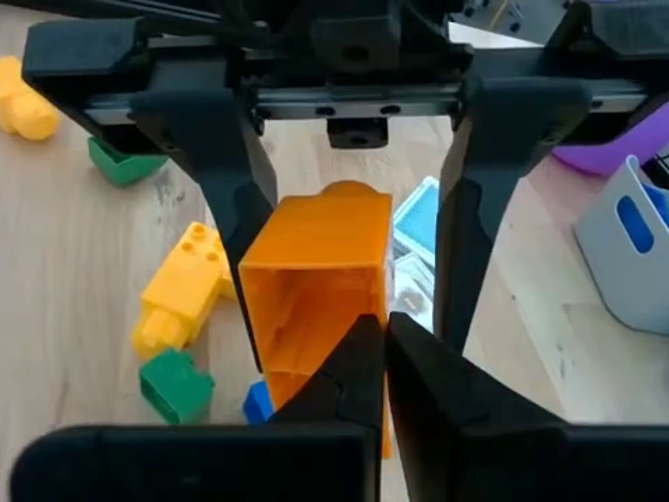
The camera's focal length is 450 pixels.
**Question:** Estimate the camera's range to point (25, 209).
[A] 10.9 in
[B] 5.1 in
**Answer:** A

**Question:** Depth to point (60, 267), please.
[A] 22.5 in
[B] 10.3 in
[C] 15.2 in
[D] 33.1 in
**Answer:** B

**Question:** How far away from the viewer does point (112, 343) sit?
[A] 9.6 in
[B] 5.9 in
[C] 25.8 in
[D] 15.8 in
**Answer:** A

